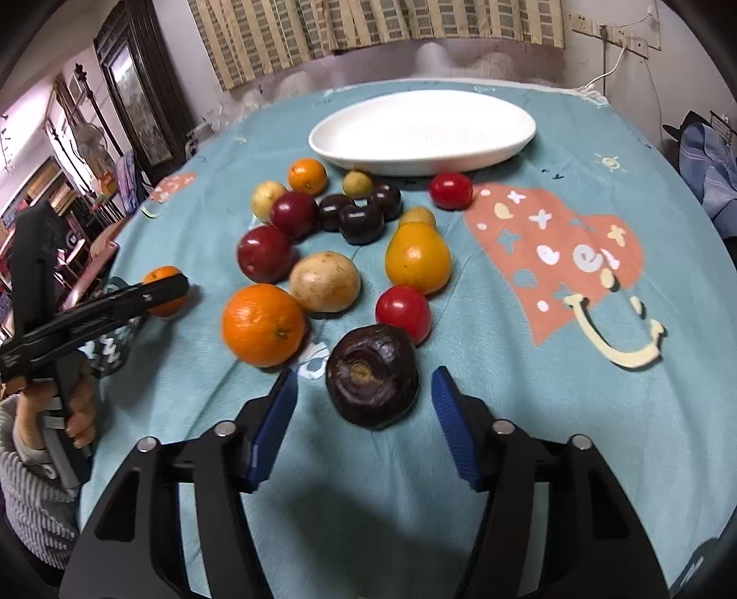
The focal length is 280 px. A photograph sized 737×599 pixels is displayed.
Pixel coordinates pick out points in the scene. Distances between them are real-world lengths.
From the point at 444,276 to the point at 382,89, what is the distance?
524 millimetres

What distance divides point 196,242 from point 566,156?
1.342 feet

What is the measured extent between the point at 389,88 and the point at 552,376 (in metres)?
0.58

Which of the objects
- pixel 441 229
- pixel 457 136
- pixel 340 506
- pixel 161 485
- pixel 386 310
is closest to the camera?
pixel 161 485

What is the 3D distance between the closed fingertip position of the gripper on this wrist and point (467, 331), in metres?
0.06

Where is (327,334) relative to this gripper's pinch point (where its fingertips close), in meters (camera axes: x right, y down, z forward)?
(-0.022, -0.017, 0.030)

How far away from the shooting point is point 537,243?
16.1 centimetres

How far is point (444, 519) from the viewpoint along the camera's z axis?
0.283 ft

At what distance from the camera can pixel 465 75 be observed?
2.493ft

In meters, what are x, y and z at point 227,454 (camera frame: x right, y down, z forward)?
(-0.039, 0.043, 0.064)

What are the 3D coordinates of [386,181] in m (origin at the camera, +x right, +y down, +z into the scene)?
(0.019, -0.108, 0.239)

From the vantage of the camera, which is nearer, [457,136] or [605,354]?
[605,354]

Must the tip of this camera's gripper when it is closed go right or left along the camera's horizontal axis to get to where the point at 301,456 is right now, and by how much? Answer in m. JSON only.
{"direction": "left", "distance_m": 0.031}

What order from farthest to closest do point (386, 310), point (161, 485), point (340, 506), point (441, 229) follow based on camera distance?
point (441, 229)
point (386, 310)
point (340, 506)
point (161, 485)

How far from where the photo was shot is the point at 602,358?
104mm

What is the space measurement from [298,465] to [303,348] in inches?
2.59

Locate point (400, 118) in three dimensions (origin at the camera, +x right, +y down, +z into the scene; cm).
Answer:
(4.8, -25.0, 32.9)

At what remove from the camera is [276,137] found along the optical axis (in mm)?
408

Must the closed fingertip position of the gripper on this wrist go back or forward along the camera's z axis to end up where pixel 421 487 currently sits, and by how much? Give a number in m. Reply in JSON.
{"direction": "back", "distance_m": 0.031}

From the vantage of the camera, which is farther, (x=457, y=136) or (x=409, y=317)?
(x=457, y=136)

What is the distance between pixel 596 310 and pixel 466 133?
0.25 metres

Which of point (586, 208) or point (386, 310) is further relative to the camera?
point (586, 208)

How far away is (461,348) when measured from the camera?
133mm

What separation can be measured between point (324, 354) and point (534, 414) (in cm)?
11.1

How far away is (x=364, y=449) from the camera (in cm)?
11.6

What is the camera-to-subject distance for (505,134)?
0.25 metres

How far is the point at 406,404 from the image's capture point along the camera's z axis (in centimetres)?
11.4
